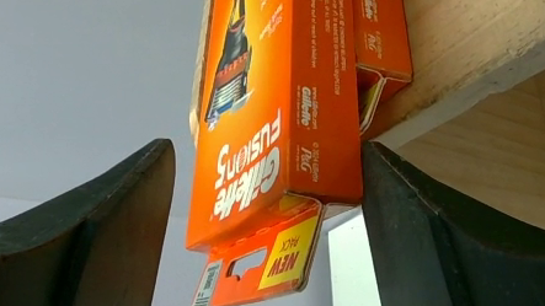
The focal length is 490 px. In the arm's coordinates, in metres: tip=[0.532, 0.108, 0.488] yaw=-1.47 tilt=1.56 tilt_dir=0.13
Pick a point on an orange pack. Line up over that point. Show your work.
Orange pack: at (278, 125)
Where the gripper would land: (265, 144)
Error right in the image ≈ 0.008 m
Error up in the image ≈ 0.002 m
Image right, in the arm's axes = (cos(yaw), sin(yaw)) = (cos(-1.47), sin(-1.47)) = (0.101, -0.995)
Image up, in the arm's axes = (-sin(yaw), cos(yaw)) = (0.995, 0.101)
Move = error right · image right + error up · image up = 0.008 · (0.101, -0.995) + 0.002 · (0.995, 0.101) = (0.003, -0.008) m
Goal = tip + move = (0.532, 0.108) + (0.003, -0.008) = (0.535, 0.100) m
Distance to move = √(0.003² + (-0.008)²) = 0.009 m
Lined up before the move (within 0.02 m)? 0.009 < 0.02, so yes
